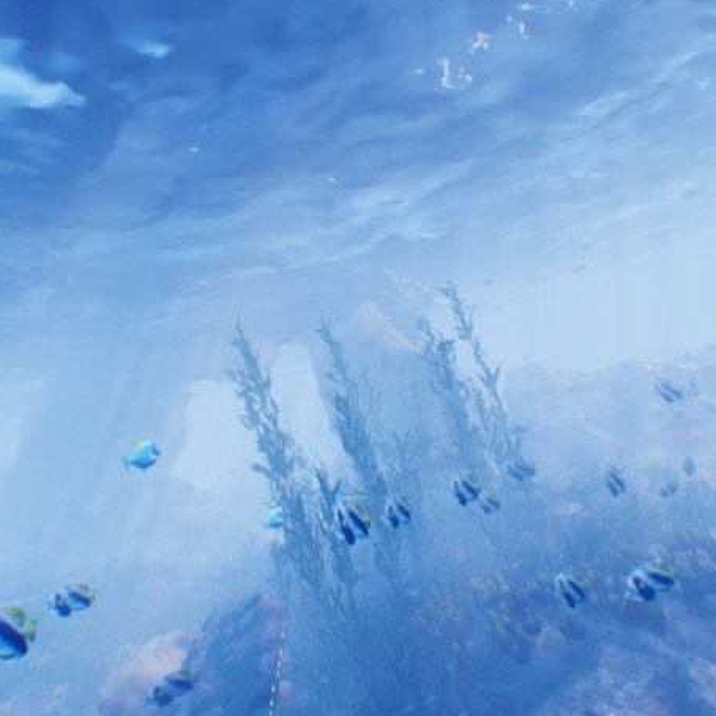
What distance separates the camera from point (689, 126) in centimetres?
1975

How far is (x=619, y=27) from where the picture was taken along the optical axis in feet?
39.3

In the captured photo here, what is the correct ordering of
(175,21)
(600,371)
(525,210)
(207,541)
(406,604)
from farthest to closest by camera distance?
1. (207,541)
2. (600,371)
3. (525,210)
4. (406,604)
5. (175,21)

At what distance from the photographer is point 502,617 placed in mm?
10184

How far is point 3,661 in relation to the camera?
15711 millimetres

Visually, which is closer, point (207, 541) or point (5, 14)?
point (5, 14)

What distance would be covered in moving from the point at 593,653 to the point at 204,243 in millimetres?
16039

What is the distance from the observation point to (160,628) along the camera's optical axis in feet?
55.1

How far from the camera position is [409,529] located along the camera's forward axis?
1371cm

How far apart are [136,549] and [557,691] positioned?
79.8 feet

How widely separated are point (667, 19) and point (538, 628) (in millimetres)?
14513

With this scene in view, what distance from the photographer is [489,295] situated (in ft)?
158

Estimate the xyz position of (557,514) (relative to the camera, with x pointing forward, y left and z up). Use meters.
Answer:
(14.45, -5.41, -4.15)

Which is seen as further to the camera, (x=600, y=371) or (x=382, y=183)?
(x=600, y=371)

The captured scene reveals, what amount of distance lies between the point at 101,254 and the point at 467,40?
1322 cm

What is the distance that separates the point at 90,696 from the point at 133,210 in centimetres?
1302

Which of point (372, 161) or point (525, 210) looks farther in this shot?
point (525, 210)

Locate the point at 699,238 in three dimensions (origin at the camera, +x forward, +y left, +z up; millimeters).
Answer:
(48702, -32988, 11828)

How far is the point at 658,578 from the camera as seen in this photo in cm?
620

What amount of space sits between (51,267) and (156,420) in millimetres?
15379

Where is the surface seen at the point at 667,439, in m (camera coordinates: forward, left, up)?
(21.32, -12.55, -3.12)

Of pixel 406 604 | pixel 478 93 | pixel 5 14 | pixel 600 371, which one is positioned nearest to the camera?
pixel 5 14

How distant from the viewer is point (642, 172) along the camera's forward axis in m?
23.9
